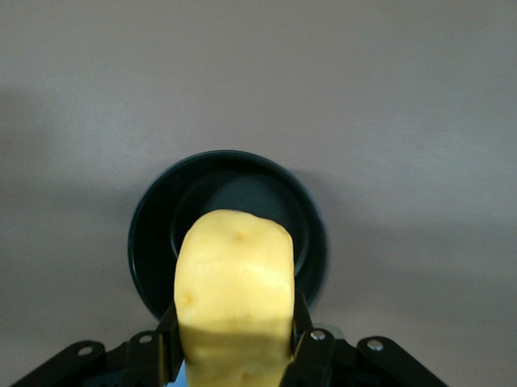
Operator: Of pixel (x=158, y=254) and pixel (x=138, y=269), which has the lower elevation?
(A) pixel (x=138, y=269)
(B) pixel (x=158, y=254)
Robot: B
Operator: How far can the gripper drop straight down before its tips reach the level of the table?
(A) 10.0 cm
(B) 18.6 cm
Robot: B
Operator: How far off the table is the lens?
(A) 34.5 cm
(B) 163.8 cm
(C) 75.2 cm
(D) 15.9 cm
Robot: A
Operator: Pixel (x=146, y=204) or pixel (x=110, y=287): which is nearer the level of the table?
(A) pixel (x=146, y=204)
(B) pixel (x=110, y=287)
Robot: B
